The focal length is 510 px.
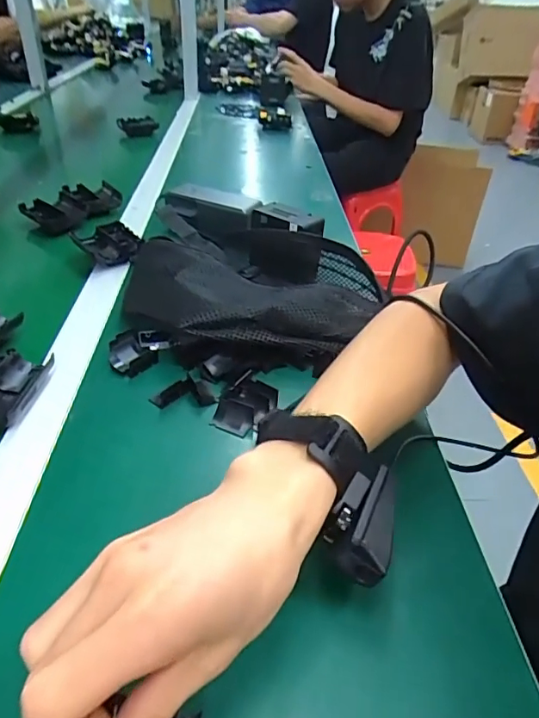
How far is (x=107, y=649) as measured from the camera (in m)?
0.173

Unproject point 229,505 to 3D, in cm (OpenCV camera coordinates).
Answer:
(-1.9, 6.9, 23.8)

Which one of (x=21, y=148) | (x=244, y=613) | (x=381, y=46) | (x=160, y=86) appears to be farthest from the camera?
(x=381, y=46)

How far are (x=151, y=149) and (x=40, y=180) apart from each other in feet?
2.146

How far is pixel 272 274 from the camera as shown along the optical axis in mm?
587

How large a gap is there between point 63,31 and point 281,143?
1.545m

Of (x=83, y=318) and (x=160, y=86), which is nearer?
(x=83, y=318)

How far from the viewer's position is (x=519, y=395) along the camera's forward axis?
12.58 inches

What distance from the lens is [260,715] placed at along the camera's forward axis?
24.7 cm

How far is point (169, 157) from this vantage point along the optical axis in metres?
0.983

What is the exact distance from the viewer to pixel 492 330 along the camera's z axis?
308 millimetres

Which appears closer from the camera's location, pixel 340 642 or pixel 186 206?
pixel 340 642

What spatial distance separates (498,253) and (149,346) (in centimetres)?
259.5

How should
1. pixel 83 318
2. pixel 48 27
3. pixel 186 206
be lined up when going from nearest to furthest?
1. pixel 83 318
2. pixel 186 206
3. pixel 48 27

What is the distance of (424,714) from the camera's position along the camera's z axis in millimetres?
252

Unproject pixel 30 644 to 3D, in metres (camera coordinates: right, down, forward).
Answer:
(-0.095, 0.114, 0.203)

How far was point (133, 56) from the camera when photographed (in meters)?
2.060

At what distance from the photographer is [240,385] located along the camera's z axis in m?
0.424

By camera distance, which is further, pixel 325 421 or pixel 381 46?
pixel 381 46

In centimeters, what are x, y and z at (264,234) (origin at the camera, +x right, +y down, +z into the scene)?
(-0.5, -14.2, 57.8)

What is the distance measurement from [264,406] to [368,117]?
151.1cm

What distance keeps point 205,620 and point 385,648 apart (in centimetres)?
13.1

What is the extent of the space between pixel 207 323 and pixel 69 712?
0.314 metres
